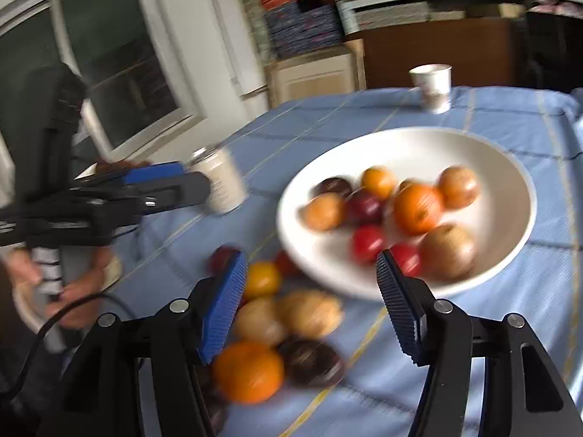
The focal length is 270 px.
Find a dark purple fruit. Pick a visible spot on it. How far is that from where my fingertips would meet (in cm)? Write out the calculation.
Where the fingertips would meet: at (315, 260), depth ≈ 12.9 cm
Dark purple fruit: at (365, 207), depth ≈ 23.1 cm
Forward = object depth - fingertip depth = 23.1 - 12.9 = 10.2 cm
Right of the fingertips ≈ 4.5 cm
Down from the fingertips ≈ -1.9 cm
Straight-line distance = sqrt(forward^2 + right^2 + down^2) = sqrt(10.2^2 + 4.5^2 + (-1.9)^2) = 11.3 cm
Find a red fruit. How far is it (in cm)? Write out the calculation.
Location: (367, 238)
Edges: (351, 244), (384, 244)
Size in the image = 384 - 351 = 33 px
True size ≈ 2.6 cm
Depth = focal length * true size / size in the image = 270 * 2.6 / 33 = 21.3 cm
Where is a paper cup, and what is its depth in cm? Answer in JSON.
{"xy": [434, 77], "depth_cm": 41.0}
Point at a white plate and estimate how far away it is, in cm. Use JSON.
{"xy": [500, 219], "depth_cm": 19.9}
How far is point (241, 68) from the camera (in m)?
1.510
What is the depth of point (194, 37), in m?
1.234
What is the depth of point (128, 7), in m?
0.932
